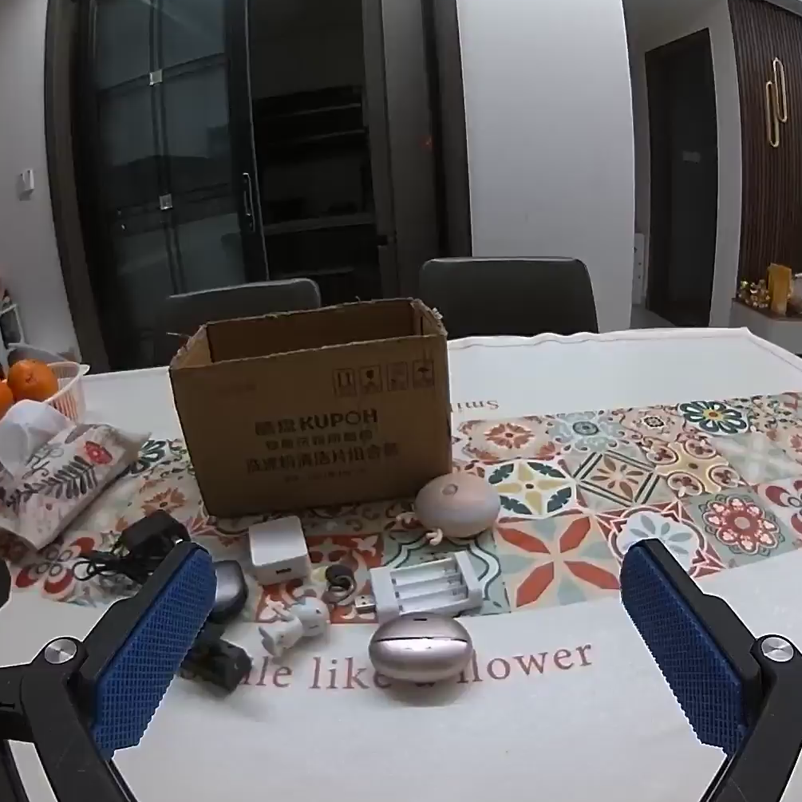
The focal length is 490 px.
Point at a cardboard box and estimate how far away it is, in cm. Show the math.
Position in the image: (299, 410)
Edges: (181, 423), (448, 392)
Span in the image = sqrt((448 - 181)^2 + (423 - 392)^2) = 269 px
Physical span ≈ 22.4 cm
Depth = focal length * physical span / span in the image = 490 * 22.4 / 269 = 40.8 cm
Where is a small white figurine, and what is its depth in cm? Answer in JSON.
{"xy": [309, 615], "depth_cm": 29.5}
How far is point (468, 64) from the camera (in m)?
1.291
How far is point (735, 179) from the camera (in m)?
2.176
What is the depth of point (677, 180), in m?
2.932
